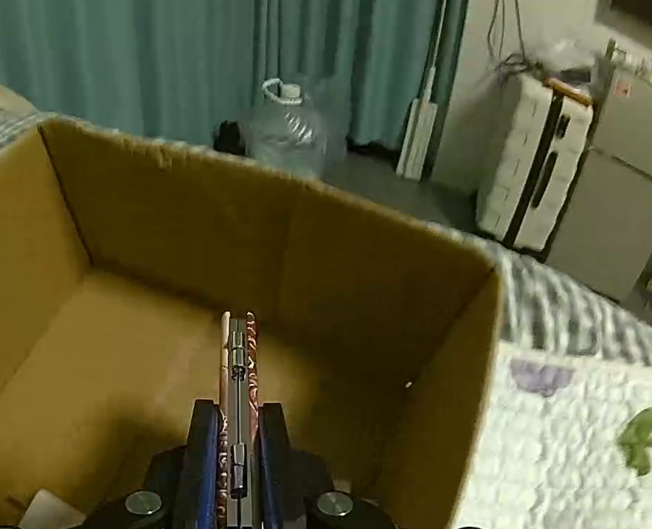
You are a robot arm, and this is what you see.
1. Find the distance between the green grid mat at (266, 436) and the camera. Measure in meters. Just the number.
not in view
